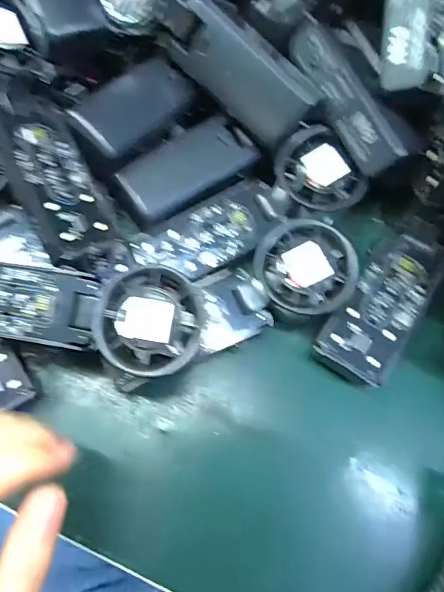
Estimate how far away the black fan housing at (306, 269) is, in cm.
27.7
